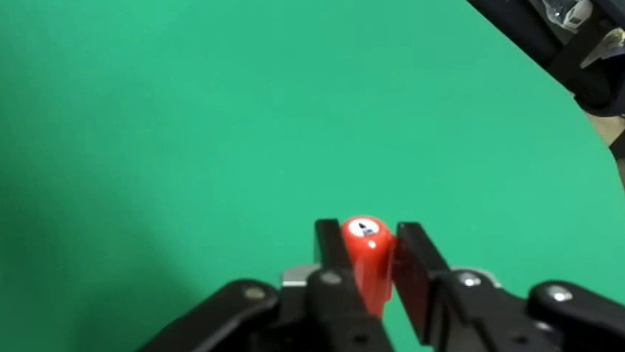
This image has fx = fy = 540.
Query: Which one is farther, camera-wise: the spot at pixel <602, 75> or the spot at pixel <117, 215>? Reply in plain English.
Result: The farther one is the spot at pixel <602, 75>.
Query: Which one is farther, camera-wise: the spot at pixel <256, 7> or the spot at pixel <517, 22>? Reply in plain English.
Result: The farther one is the spot at pixel <517, 22>.
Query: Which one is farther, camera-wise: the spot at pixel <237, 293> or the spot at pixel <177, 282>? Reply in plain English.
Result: The farther one is the spot at pixel <177, 282>.
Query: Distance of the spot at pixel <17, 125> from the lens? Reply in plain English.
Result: Roughly 0.349 m from the viewpoint.
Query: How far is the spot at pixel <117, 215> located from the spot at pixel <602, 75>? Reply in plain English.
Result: roughly 1.423 m
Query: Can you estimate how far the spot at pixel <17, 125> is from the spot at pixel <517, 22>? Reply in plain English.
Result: My estimate is 1.345 m.
